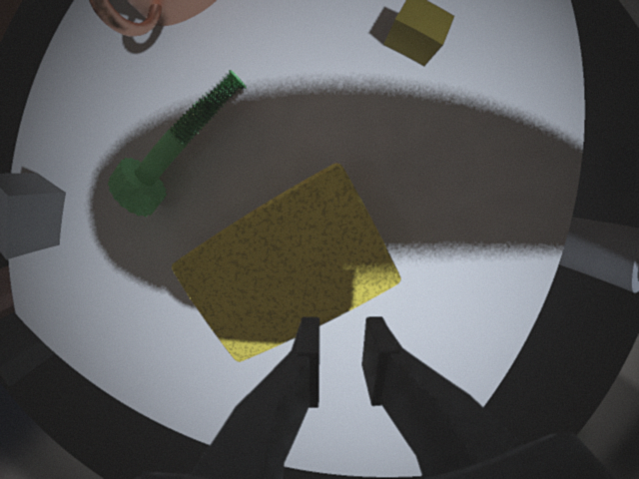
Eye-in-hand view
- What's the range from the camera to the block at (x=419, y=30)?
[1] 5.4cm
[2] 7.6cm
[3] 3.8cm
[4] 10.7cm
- 4
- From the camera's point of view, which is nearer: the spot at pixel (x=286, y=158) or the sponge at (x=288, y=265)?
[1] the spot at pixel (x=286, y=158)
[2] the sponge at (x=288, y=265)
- 2
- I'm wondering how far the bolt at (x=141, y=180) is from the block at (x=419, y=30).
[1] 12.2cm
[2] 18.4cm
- 2
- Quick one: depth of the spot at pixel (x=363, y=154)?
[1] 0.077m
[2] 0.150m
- 2
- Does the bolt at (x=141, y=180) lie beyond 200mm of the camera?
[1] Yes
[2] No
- 2
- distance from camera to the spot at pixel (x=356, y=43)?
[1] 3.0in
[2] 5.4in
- 2
